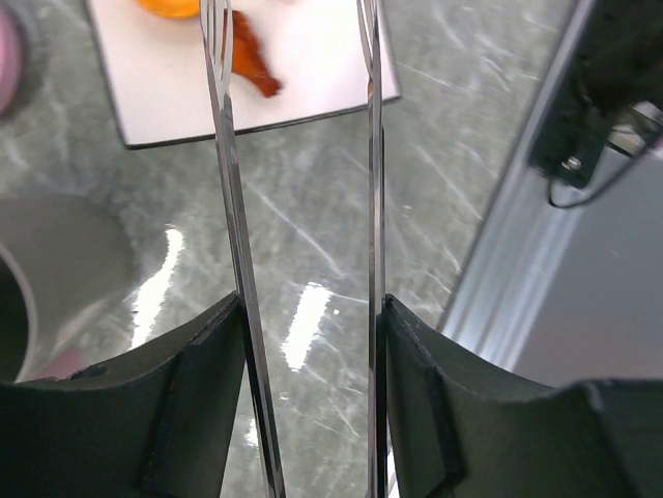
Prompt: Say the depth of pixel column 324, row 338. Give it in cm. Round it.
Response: 36 cm

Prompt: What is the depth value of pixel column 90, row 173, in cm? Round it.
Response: 31 cm

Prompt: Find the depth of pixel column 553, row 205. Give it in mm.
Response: 390 mm

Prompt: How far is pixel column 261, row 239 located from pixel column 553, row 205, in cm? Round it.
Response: 28 cm

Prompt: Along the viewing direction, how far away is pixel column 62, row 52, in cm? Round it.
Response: 29 cm

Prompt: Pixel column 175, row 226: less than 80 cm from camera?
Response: Yes

